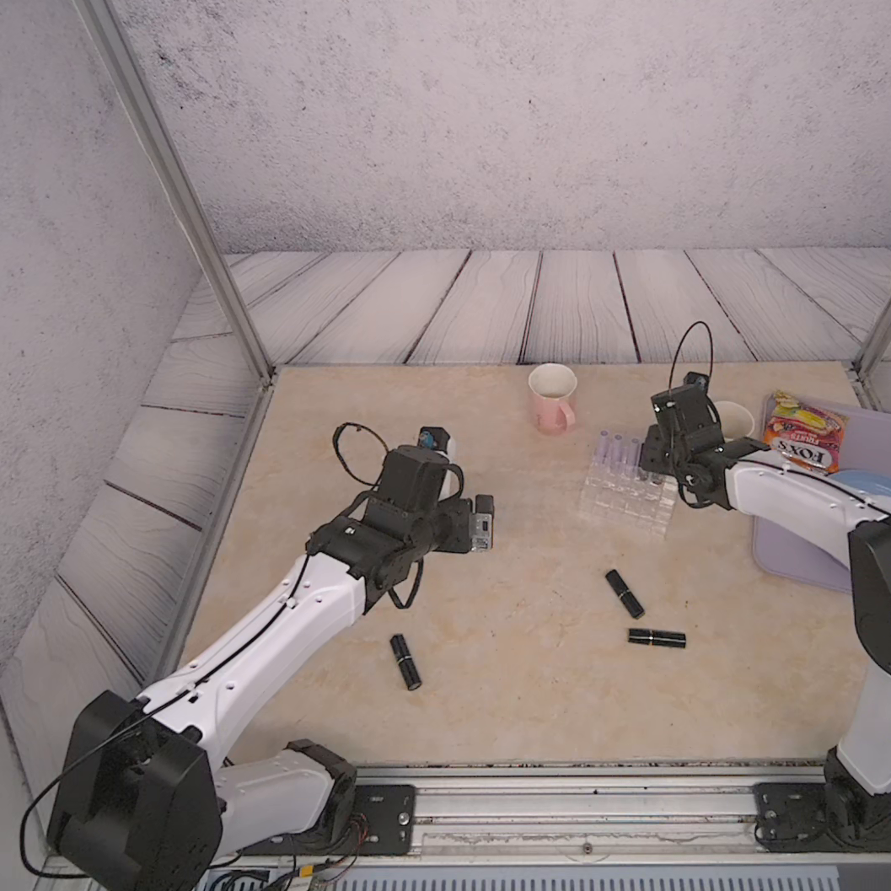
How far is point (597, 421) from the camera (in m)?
1.149
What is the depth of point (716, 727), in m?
0.819
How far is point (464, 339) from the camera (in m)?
1.222
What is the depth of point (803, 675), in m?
0.860
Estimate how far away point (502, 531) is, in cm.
100.6
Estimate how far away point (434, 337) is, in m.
1.221
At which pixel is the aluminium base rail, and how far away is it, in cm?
(662, 815), 75.8 cm
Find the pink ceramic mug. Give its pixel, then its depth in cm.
(554, 385), 108.6 cm
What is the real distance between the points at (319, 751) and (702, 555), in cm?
58.6
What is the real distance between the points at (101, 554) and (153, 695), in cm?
47.5
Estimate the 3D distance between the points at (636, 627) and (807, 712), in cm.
23.7
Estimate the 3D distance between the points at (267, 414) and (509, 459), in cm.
46.0
